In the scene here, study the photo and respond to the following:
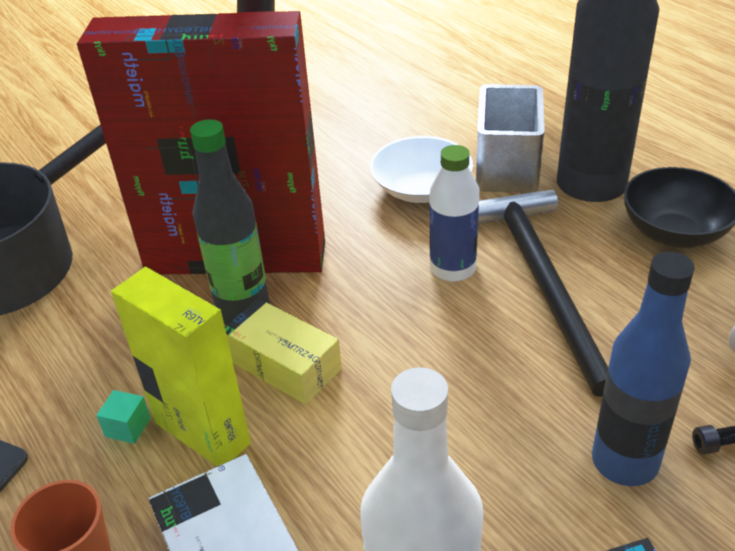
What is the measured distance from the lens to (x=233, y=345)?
2.835ft

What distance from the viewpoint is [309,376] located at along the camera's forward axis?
32.56 inches

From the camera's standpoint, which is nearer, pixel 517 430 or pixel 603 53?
pixel 517 430

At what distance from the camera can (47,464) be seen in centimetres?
80.5

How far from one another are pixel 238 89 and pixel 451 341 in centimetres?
33.3

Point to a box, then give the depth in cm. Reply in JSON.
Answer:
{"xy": [187, 87], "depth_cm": 83.5}

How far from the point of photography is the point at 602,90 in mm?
961

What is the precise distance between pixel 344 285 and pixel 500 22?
0.686 meters

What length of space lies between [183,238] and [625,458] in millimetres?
522

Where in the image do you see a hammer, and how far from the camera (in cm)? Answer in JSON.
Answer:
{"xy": [548, 277], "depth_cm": 92.6}

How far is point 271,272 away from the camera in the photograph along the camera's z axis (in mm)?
990

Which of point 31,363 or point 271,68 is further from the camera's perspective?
point 31,363

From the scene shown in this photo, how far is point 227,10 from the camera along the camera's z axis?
1530 millimetres

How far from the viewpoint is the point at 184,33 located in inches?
31.93

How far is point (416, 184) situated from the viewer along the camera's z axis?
110.0cm

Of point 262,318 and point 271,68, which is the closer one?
point 271,68

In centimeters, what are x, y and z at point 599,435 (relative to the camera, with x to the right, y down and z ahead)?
(20.1, 13.9, 74.9)

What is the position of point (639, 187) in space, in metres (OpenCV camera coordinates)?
(0.325, -0.105, 1.029)

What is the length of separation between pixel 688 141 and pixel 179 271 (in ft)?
2.247
